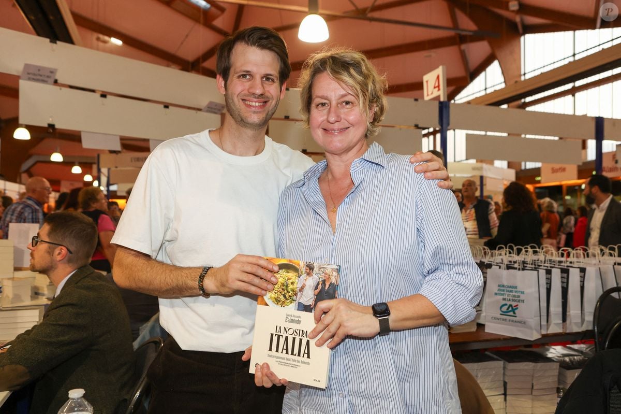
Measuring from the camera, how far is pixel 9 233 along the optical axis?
13.9 feet

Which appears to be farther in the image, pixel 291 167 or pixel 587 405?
pixel 291 167

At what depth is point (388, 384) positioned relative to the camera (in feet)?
4.43

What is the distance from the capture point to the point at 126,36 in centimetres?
1152

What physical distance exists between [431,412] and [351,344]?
29 cm

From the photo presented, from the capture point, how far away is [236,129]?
1.79 meters

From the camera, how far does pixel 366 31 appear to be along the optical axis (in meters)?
13.4

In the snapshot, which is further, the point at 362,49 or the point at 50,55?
the point at 362,49

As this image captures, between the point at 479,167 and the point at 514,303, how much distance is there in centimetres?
847

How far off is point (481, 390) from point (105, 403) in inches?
67.8

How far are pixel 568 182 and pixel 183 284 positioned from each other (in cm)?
1669

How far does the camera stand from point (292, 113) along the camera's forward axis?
549 centimetres

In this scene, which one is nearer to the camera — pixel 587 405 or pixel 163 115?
pixel 587 405

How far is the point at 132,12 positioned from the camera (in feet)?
34.6

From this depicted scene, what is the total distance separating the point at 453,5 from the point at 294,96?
414 inches

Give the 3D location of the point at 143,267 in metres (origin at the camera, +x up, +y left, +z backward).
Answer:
(-0.20, 0.56, -1.58)

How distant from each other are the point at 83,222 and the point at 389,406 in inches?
88.9

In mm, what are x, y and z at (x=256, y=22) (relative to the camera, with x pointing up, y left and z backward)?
(4998, 1453, -12719)

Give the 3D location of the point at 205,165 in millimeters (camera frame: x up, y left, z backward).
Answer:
(155, 388, -1735)

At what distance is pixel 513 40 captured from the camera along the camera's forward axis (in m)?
15.3

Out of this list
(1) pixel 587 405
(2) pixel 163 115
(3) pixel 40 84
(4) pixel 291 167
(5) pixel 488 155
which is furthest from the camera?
(5) pixel 488 155

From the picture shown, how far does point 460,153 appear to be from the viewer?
6.18 metres

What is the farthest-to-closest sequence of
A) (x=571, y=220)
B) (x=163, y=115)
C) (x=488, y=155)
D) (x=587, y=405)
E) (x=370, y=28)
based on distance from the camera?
(x=370, y=28), (x=571, y=220), (x=488, y=155), (x=163, y=115), (x=587, y=405)
